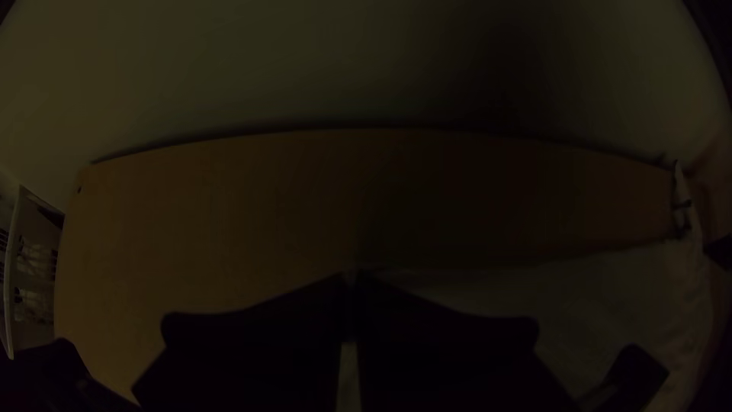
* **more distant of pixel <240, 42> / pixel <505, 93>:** pixel <505, 93>
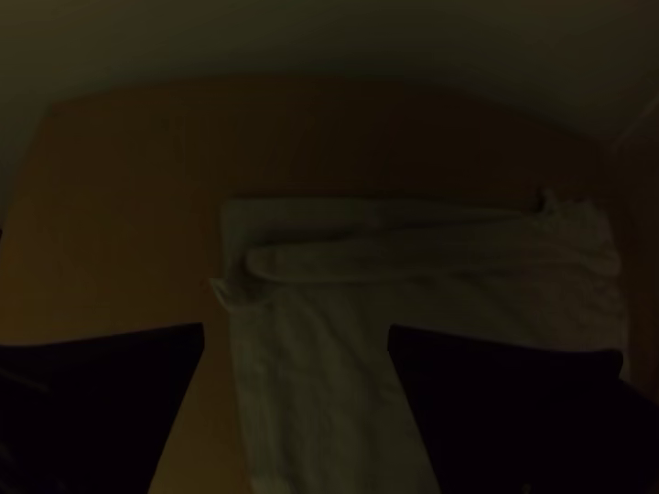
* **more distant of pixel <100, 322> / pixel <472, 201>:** pixel <472, 201>
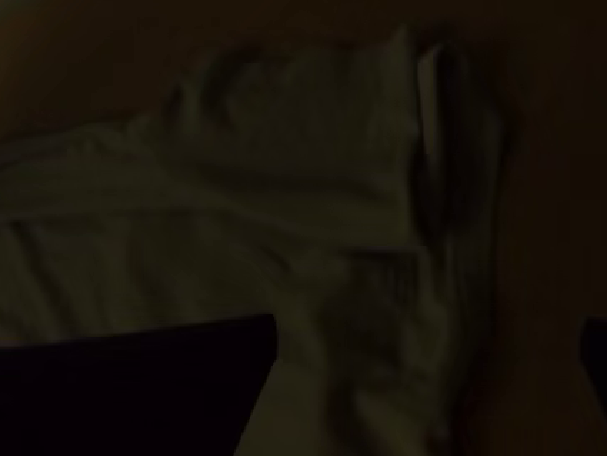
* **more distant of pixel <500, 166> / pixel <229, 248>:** pixel <229, 248>
